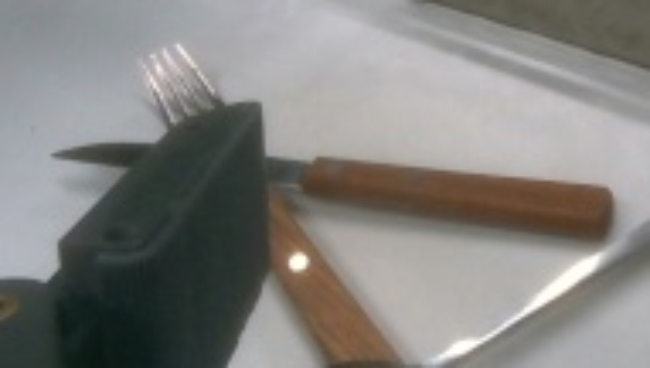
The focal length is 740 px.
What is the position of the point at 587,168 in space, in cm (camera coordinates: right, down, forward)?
(8.5, -0.5, 23.1)

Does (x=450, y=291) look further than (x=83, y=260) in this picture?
Yes

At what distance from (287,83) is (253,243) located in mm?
220

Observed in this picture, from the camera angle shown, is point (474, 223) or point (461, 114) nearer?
point (474, 223)

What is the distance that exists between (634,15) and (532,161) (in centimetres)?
6.2

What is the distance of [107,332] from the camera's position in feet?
0.234

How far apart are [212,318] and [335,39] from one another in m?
0.253

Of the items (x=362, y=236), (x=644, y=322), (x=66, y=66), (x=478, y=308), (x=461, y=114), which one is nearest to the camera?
(x=644, y=322)

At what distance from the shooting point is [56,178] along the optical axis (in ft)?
1.013

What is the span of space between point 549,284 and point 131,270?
0.530ft

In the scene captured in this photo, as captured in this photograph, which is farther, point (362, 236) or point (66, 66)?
point (66, 66)

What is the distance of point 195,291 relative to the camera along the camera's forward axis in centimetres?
7.9

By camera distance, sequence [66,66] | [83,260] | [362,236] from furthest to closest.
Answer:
[66,66] > [362,236] > [83,260]

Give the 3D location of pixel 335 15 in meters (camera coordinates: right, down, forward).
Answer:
(0.005, -0.078, 0.339)

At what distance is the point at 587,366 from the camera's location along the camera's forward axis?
188 mm

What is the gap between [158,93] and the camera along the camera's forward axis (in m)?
0.329

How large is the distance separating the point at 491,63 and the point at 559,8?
1.36 inches

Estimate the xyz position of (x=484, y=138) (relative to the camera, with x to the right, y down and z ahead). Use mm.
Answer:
(56, -16, 254)

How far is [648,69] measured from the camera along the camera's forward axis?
248 millimetres

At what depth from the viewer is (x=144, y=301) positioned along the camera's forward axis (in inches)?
2.76

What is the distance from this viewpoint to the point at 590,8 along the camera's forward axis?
0.819 ft

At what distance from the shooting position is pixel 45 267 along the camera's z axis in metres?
0.275

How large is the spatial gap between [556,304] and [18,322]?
0.163m
